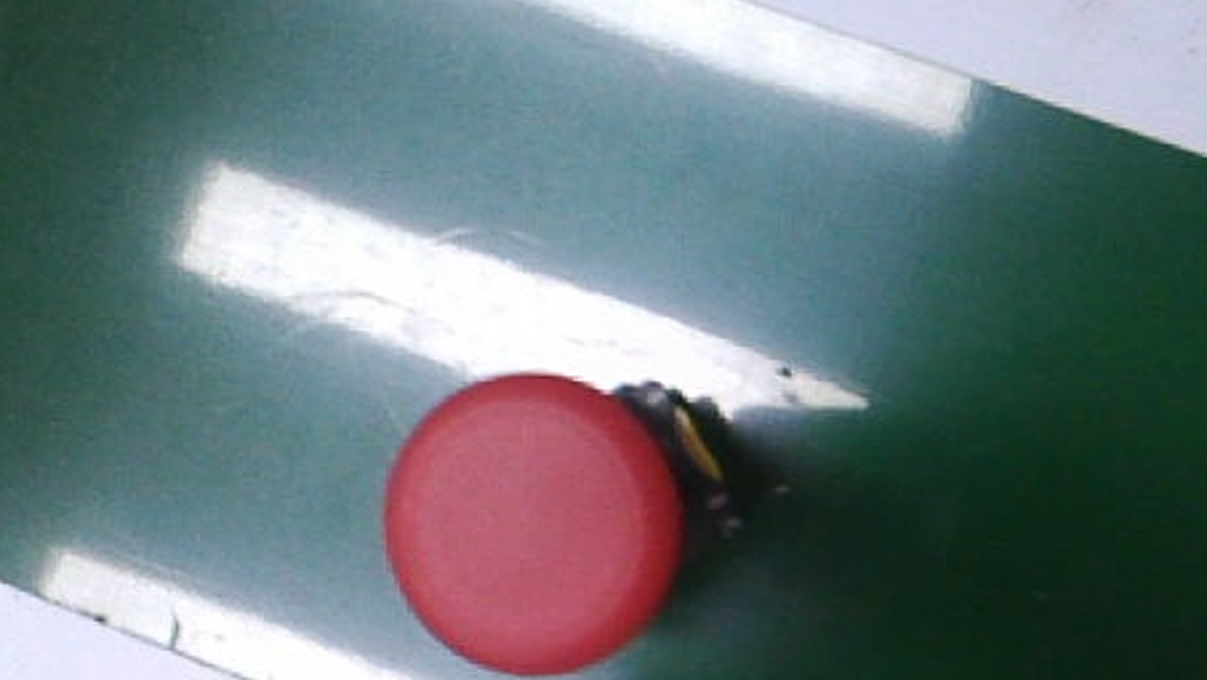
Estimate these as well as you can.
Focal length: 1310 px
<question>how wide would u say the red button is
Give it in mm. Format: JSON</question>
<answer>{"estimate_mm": 36}</answer>
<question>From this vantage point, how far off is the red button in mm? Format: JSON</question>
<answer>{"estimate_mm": 158}</answer>
